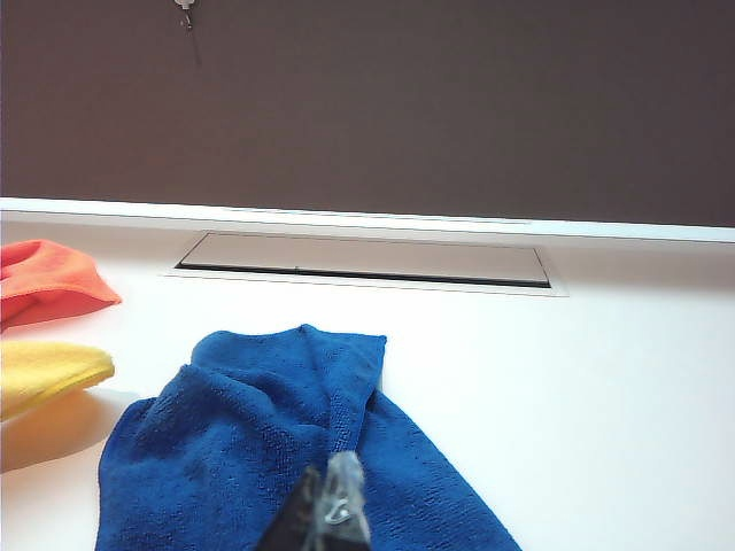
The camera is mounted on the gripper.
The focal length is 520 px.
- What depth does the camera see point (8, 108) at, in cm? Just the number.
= 59.1
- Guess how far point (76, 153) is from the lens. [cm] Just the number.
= 61.2
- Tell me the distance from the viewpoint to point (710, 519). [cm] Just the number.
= 27.3
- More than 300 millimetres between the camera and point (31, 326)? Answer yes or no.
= yes
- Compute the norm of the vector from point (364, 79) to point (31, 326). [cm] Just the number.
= 38.6
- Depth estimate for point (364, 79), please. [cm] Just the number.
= 55.1
